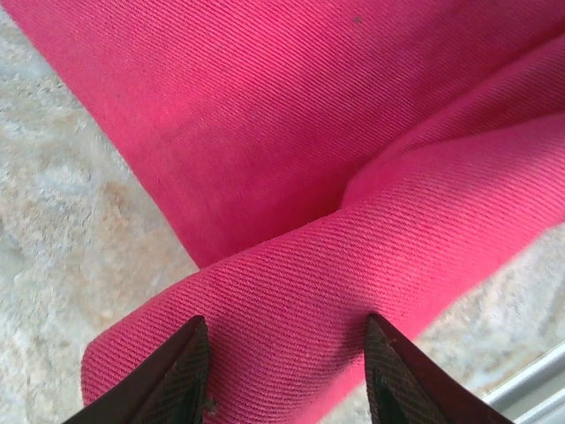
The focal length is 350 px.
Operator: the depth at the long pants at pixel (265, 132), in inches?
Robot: roughly 6.0 inches
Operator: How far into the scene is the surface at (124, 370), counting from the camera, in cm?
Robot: roughly 9.6 centimeters
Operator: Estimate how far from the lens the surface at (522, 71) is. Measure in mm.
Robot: roughly 137 millimeters
